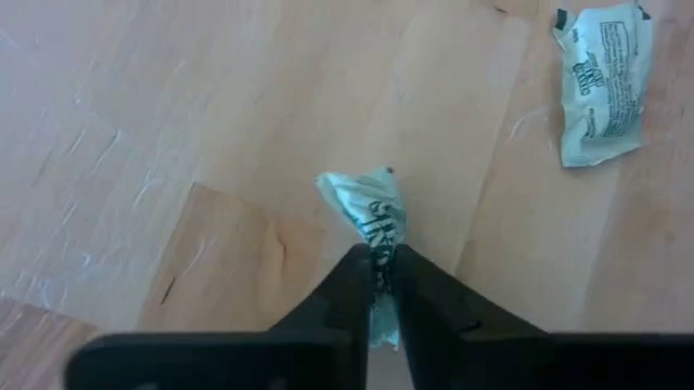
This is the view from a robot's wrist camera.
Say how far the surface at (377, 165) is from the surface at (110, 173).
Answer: 8.0 cm
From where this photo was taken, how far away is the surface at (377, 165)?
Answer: 11.1 cm
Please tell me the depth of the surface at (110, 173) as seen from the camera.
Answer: 10.2 cm
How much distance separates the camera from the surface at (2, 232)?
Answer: 9.8 cm
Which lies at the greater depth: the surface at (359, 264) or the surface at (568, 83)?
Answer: The surface at (568, 83)
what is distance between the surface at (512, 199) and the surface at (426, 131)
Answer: 3.6 cm
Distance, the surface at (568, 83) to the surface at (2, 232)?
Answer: 18.1 cm
